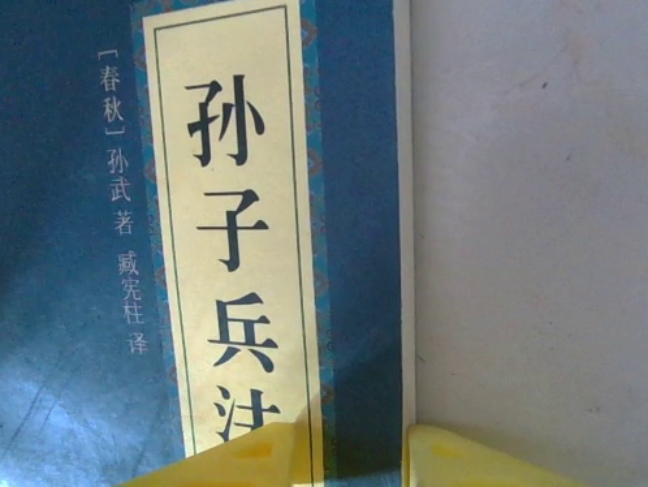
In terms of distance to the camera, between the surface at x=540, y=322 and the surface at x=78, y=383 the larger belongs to the surface at x=78, y=383.
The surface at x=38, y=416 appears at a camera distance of 11.9 cm.
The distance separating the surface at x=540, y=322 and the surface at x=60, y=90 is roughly 9.5 cm.
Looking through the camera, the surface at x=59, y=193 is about 10.5 cm away.
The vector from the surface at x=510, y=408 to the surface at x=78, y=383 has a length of 9.0 cm.
